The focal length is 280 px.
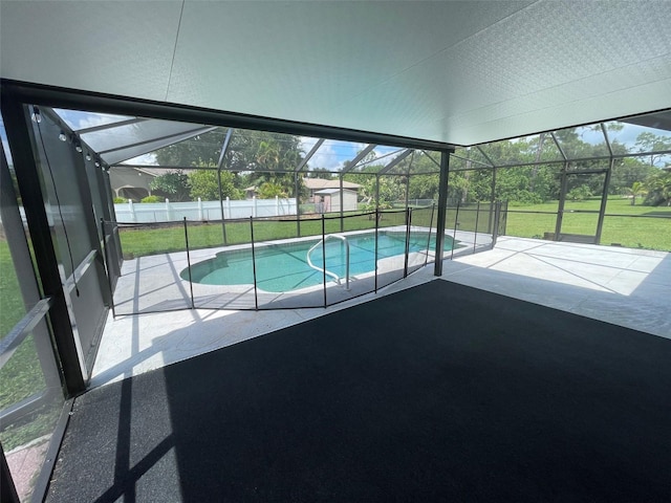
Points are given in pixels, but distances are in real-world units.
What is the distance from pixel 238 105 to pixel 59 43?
4.08 ft

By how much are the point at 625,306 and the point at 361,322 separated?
12.4 ft

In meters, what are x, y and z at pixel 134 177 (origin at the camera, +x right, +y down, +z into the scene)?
(-6.28, -2.31, 8.73)

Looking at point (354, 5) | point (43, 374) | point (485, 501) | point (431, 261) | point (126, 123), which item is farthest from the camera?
point (431, 261)

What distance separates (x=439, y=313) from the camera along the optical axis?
12.1 feet

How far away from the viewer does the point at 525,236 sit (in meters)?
10.7

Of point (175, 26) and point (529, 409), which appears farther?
point (529, 409)

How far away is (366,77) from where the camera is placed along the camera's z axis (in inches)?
76.0

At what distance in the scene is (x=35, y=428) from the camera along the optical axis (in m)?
1.75

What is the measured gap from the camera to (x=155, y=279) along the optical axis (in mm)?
5328

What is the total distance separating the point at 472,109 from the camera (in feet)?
8.95

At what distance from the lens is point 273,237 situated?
31.4 ft

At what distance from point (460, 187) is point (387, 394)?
11926 millimetres

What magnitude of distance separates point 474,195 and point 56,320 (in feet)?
44.1

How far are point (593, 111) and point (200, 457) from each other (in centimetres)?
451

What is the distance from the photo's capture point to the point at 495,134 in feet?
13.2

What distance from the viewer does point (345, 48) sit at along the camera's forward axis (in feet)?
5.04

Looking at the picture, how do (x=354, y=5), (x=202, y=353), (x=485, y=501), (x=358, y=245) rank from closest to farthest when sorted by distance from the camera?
(x=354, y=5)
(x=485, y=501)
(x=202, y=353)
(x=358, y=245)

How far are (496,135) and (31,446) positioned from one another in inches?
222

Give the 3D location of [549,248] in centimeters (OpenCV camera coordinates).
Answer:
(610, -7, 794)

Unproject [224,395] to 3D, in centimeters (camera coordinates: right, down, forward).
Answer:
(-88, 115, 223)

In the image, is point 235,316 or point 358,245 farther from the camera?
point 358,245

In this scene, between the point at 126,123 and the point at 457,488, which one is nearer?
the point at 457,488
